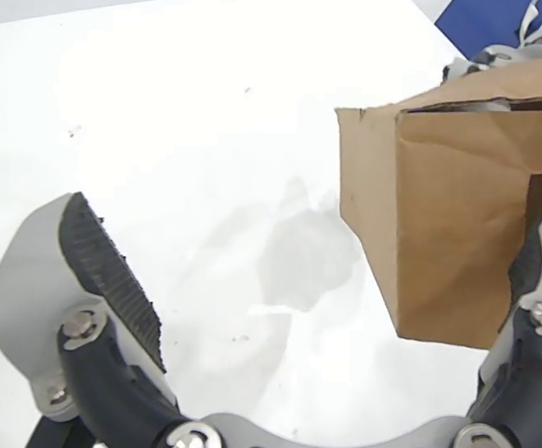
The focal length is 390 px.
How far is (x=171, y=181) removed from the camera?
0.36 metres

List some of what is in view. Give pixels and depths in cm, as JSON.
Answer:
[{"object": "carton", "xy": [455, 196], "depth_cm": 11.6}]

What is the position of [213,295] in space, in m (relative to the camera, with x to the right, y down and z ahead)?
(-0.044, 0.056, 0.324)

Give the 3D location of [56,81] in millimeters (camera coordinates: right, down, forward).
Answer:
(-189, -126, 364)

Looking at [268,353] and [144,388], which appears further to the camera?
[268,353]

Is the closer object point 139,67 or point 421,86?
point 139,67

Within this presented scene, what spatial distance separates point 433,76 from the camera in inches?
22.33

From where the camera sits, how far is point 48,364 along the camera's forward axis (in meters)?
0.08

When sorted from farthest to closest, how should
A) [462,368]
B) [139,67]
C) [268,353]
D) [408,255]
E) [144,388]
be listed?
[139,67] → [462,368] → [268,353] → [408,255] → [144,388]

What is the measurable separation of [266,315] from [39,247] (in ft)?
0.84

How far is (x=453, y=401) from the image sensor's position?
0.34 metres

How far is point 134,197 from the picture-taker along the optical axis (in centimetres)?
34.0

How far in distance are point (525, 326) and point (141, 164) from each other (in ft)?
1.09

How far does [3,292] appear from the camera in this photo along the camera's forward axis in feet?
0.28

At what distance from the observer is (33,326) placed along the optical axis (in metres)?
0.08

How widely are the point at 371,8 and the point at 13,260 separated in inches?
25.97

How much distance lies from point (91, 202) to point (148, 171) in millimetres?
51

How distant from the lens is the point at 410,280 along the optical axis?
12.8 centimetres
